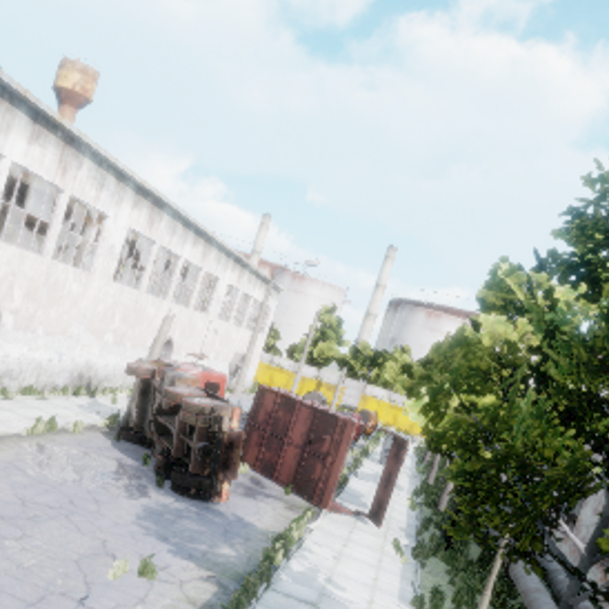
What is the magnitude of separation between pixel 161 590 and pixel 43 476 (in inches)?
234

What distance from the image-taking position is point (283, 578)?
14986mm

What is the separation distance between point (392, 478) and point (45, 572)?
14.4 m

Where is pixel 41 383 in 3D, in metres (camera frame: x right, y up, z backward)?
(-10.95, -3.29, -27.91)

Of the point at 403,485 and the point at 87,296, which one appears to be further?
the point at 403,485

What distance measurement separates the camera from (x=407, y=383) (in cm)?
3062

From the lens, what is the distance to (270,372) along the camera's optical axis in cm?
7989

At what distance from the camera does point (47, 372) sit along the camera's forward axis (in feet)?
92.6

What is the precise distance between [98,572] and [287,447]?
14156 mm

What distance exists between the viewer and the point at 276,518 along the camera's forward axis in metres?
20.2

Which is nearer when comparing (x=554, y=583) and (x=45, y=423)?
(x=554, y=583)

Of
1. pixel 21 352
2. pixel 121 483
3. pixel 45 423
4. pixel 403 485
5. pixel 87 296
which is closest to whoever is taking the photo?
pixel 121 483

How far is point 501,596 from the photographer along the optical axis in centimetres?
1853

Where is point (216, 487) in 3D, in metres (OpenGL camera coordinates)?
(-2.51, -5.17, -19.34)

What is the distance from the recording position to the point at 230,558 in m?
15.1

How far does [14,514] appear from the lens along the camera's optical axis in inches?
516

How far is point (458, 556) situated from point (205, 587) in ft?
37.3

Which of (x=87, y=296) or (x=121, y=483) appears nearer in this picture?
(x=121, y=483)

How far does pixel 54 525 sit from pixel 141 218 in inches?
860

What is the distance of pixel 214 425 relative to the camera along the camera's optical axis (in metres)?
19.1

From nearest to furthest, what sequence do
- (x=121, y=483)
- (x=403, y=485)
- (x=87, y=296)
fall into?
(x=121, y=483) < (x=87, y=296) < (x=403, y=485)

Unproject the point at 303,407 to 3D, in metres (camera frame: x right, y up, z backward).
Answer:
(-0.17, -3.80, -25.62)

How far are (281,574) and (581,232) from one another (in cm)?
951
